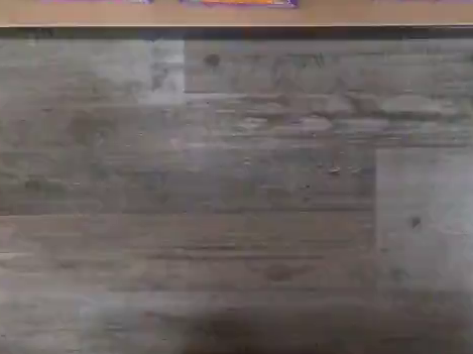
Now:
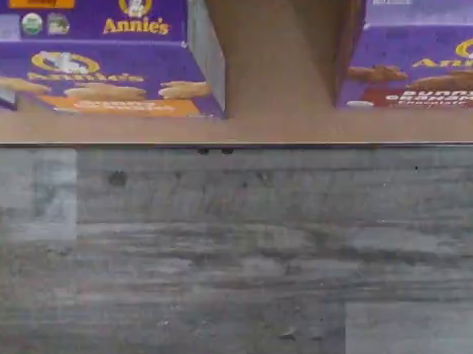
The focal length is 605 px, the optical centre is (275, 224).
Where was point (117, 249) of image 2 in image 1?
[213, 111]
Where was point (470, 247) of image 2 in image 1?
[465, 109]
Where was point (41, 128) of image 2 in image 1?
[170, 15]
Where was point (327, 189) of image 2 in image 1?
[363, 67]
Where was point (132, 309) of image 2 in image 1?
[224, 153]
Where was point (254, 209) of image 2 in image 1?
[311, 82]
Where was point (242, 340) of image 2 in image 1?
[302, 175]
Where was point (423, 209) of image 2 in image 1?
[432, 81]
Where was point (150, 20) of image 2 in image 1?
out of view
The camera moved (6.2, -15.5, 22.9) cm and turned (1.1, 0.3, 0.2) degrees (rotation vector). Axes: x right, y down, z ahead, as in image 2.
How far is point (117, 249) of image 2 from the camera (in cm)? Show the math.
In image 1: (213, 111)
Lens distortion: small
Without the rotation = (213, 111) rotated by (-1.1, -0.3, -0.2) degrees = (210, 123)
Parallax in y = 123 - 249 = -126 px
Pixels from centre = 123 - 224 = -101 px
Depth = (focal length * move down - pixels from centre * move ahead) / parallax = (605 * (-15.5) - (-101) * 22.9) / (-126) = (-9377.5 - (-2312.9)) / (-126) = -7064.6 / (-126) = 56.1 cm
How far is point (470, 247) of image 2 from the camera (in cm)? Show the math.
In image 1: (465, 109)
Lens distortion: small
Without the rotation = (465, 109) rotated by (-1.1, -0.3, -0.2) degrees = (460, 121)
Parallax in y = 121 - 247 = -126 px
Pixels from centre = 121 - 224 = -103 px
Depth = (focal length * move down - pixels from centre * move ahead) / parallax = (605 * (-15.5) - (-103) * 22.9) / (-126) = (-9377.5 - (-2358.7)) / (-126) = -7018.8 / (-126) = 55.7 cm
